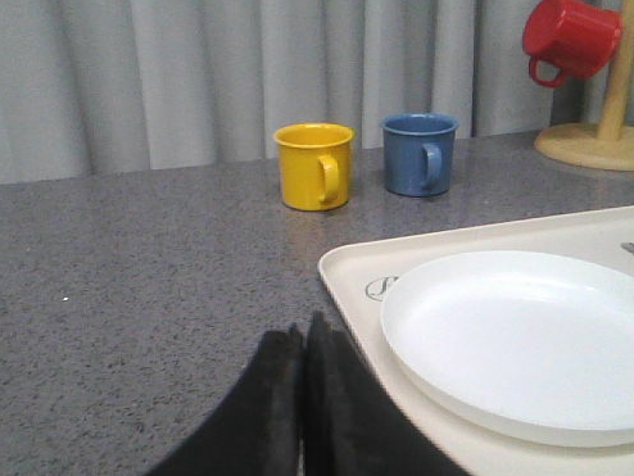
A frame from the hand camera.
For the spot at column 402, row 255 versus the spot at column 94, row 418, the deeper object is the spot at column 402, row 255.
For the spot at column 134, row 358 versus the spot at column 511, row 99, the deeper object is the spot at column 511, row 99.
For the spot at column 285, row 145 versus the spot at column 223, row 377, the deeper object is the spot at column 285, row 145.
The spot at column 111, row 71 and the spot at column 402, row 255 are 0.407m apart.
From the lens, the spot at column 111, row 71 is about 0.702m away.
